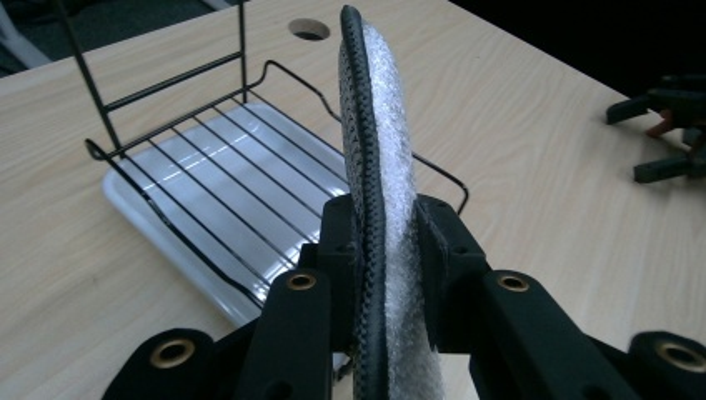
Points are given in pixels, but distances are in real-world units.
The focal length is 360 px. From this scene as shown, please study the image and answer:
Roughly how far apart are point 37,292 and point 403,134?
0.224 metres

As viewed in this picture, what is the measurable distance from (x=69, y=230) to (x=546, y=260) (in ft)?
1.122

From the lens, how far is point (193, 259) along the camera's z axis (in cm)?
20.0

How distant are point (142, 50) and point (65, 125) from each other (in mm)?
112

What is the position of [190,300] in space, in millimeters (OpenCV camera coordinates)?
(-97, 60, 215)

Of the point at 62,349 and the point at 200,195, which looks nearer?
the point at 62,349

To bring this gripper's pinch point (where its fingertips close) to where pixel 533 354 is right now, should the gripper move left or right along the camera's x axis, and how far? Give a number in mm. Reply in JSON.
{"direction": "right", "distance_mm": 17}

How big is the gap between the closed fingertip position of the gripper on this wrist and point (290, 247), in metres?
0.144

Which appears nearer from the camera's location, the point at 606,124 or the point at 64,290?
the point at 64,290

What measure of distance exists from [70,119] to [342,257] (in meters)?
0.305

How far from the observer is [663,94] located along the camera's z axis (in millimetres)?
393

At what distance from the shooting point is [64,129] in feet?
0.888

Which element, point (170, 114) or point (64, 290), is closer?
point (64, 290)

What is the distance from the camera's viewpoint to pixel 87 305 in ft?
0.664

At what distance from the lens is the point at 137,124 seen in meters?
0.290

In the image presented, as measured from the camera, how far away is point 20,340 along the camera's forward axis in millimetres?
186

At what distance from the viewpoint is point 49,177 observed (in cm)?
24.5

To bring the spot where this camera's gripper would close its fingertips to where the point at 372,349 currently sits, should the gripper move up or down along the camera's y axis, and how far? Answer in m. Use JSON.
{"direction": "down", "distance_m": 0.024}

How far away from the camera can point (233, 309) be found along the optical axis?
0.188 m

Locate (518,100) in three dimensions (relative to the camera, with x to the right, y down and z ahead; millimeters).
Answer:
(195, -117, 424)

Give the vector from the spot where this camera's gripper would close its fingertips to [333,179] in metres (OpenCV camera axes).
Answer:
(-0.025, -0.024, 0.169)

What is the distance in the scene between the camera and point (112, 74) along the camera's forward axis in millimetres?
317

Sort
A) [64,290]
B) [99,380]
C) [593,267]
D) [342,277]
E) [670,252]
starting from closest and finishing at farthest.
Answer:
[342,277]
[99,380]
[64,290]
[593,267]
[670,252]

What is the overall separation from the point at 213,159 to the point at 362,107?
0.660 feet

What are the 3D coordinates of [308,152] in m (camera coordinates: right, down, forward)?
(-0.035, -0.038, 0.287)

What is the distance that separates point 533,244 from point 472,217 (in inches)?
2.16

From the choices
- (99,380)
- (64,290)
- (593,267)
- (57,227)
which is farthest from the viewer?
(593,267)
